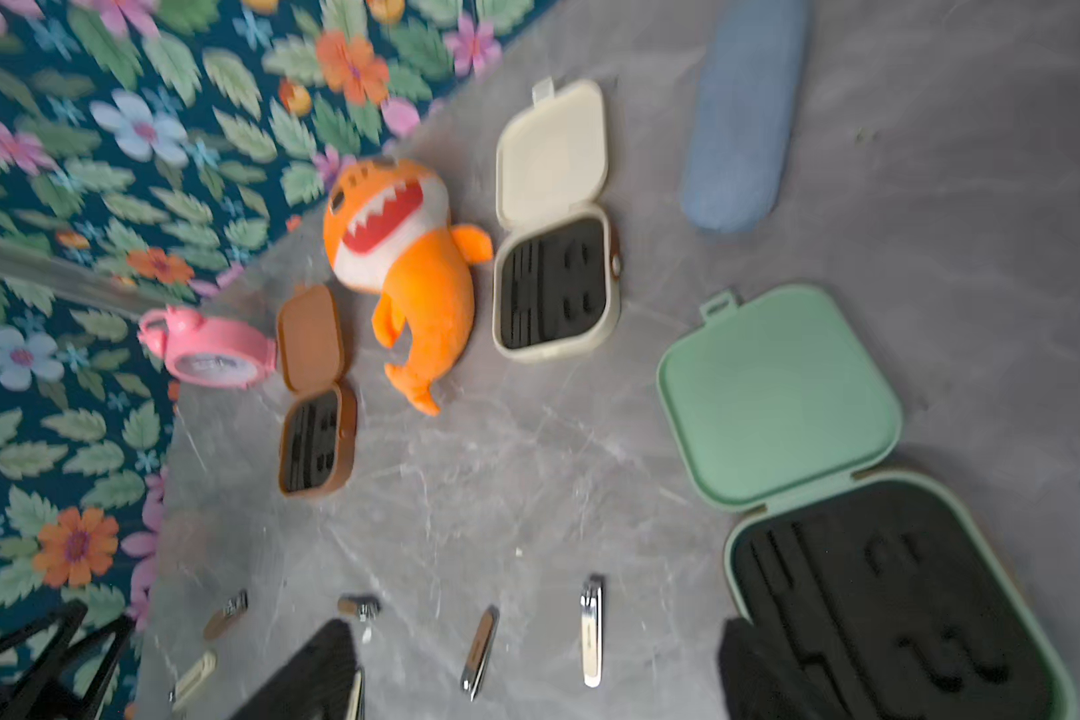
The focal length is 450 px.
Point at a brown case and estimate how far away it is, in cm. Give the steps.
Pixel: (319, 430)
Endpoints: (316, 286), (318, 496)
Size in the image = √((318 - 316)² + (496 - 286)²) = 210 px
Actual size ≈ 20.9 cm
Depth = focal length · actual size / size in the image = 450 · 20.9 / 210 = 44.8 cm
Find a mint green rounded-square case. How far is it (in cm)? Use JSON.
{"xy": [780, 403], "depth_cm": 25.0}
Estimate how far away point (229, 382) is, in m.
0.596
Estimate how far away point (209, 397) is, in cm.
68.1
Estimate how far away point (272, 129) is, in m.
0.534
